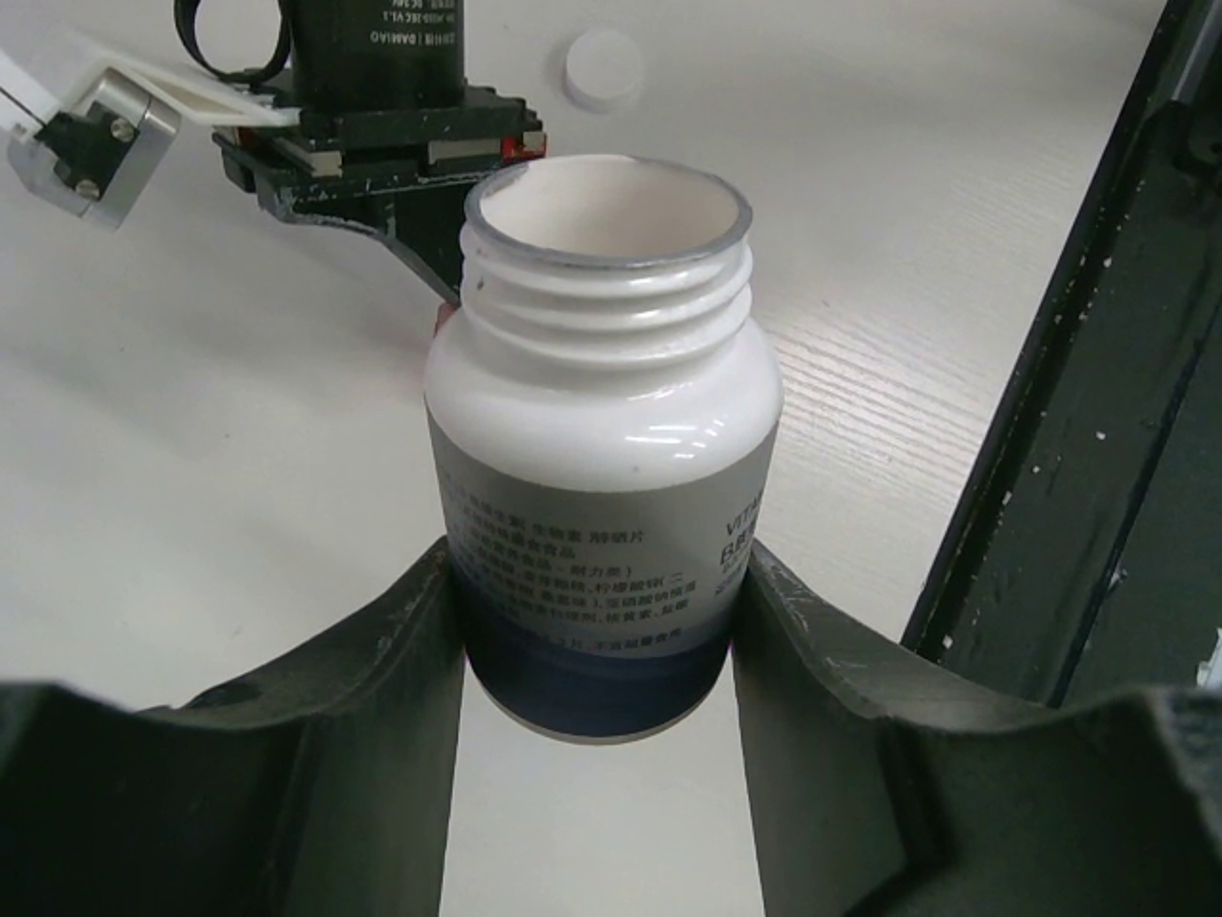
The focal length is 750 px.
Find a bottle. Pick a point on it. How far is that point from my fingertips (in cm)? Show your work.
Where the fingertips would meet: pixel (608, 553), depth ~ 14.9 cm
Bottle: pixel (602, 421), depth ~ 9.0 cm
Forward = object depth - fingertip depth = 9.0 - 14.9 = -5.9 cm
Right of the fingertips ~ 0.0 cm
Down from the fingertips ~ -2.3 cm
Straight-line distance = sqrt(forward**2 + right**2 + down**2) = sqrt((-5.9)**2 + 0.0**2 + (-2.3)**2) = 6.3 cm
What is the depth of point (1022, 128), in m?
0.391
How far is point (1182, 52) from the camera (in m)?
0.400
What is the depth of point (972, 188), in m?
0.387
